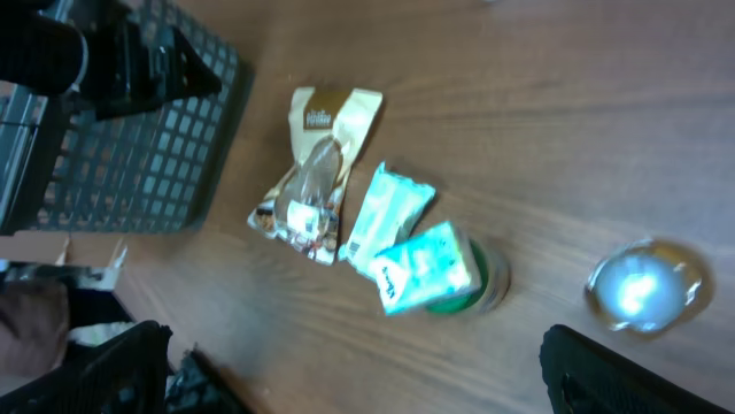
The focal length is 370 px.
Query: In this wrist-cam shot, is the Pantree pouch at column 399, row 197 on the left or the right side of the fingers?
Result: Easy: right.
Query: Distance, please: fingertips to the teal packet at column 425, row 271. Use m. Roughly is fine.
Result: Distance is 0.19 m.
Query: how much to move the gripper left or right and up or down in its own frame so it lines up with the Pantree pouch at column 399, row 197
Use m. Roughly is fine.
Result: It's 0.04 m right and 0.09 m down in the gripper's frame.
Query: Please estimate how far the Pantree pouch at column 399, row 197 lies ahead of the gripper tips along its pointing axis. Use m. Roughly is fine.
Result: Around 0.30 m forward.
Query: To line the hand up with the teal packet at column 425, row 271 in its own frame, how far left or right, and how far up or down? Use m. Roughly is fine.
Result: The in-plane displacement from the gripper axis to the teal packet at column 425, row 271 amounts to 0.04 m right and 0.09 m down.
